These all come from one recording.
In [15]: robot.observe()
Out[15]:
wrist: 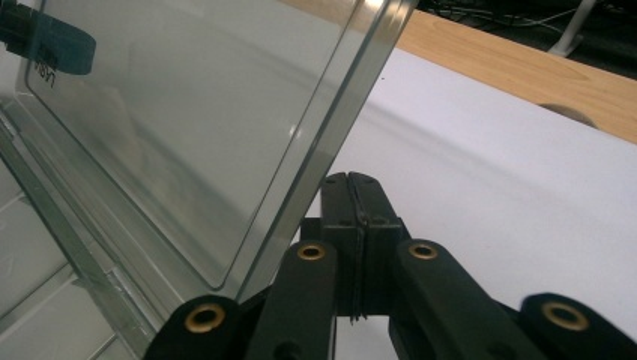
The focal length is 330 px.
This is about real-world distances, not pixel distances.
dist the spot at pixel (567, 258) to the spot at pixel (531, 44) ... 148.3 cm
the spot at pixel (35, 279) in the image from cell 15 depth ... 14.8 cm
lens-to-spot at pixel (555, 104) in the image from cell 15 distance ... 23.9 cm
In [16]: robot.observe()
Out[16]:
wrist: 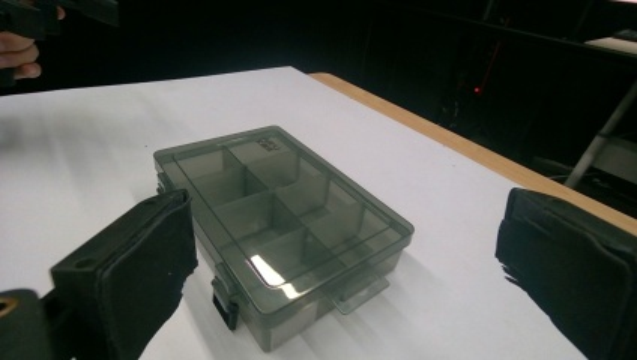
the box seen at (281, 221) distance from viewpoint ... 27.1 cm
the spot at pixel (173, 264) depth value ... 7.6 cm
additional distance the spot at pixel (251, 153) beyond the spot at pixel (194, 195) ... 8.7 cm
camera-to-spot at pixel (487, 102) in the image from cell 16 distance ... 177.3 cm
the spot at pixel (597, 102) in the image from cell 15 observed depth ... 23.6 cm
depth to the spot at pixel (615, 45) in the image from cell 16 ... 100.9 cm
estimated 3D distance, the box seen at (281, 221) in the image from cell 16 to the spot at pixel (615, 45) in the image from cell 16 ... 128.7 cm
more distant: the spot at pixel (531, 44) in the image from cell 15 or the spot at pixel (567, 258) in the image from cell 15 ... the spot at pixel (531, 44) in the image from cell 15
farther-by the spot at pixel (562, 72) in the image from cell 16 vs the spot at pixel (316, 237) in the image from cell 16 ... 124.4 cm
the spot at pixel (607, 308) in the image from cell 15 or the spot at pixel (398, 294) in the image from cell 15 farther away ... the spot at pixel (607, 308) in the image from cell 15
